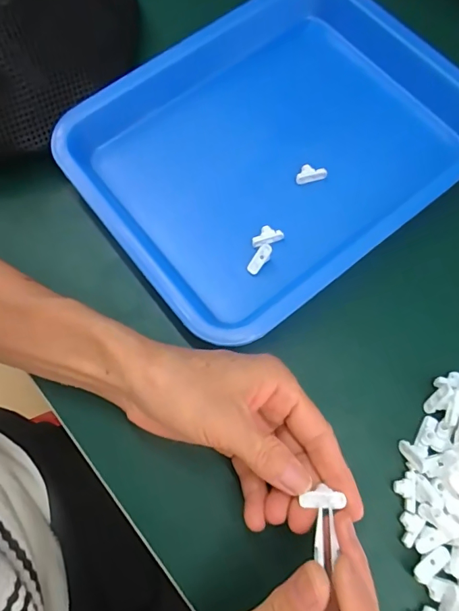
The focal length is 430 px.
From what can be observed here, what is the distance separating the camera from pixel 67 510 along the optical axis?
426 mm

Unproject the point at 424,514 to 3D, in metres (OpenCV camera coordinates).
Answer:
(0.115, 0.123, 0.257)

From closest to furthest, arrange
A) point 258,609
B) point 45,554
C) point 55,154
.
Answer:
1. point 258,609
2. point 55,154
3. point 45,554

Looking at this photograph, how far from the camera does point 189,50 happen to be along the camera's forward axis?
0.348 metres

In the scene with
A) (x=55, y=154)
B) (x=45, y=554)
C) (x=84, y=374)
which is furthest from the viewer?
(x=45, y=554)

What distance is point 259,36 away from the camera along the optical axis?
0.369m

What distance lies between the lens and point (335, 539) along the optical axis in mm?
207

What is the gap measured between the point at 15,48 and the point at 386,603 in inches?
17.16

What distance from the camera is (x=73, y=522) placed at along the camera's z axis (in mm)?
423

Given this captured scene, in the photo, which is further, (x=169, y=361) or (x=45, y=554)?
(x=45, y=554)

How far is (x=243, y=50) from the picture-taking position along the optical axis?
0.369 metres

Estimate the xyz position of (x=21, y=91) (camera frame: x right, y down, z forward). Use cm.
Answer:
(-14.9, -15.4, 31.2)

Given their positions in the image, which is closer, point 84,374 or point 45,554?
point 84,374

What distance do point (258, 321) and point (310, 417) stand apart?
0.231ft

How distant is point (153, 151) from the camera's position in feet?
1.159

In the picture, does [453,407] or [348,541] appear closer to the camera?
[348,541]

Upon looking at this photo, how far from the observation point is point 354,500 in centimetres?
22.5

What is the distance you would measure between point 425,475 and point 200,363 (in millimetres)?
158

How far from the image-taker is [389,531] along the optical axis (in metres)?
0.264

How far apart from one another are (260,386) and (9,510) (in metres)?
0.248

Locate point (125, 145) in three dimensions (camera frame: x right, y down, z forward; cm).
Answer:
(-8.5, -13.0, 35.3)

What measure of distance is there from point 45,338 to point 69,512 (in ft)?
0.849

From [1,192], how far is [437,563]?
0.385 m
